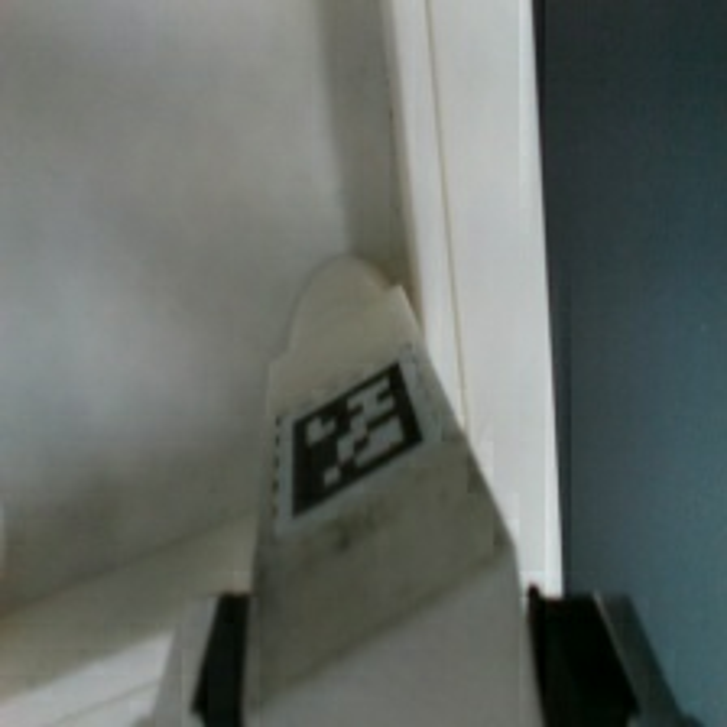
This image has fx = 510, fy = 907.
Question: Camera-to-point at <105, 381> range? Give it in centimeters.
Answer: 14.0

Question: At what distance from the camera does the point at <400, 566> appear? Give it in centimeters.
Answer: 7.1

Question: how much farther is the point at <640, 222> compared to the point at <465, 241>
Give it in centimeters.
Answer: 3.4

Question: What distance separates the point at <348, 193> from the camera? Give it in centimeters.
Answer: 13.7

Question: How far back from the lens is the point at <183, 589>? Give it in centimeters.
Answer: 13.3

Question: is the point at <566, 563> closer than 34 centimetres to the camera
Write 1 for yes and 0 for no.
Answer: 1

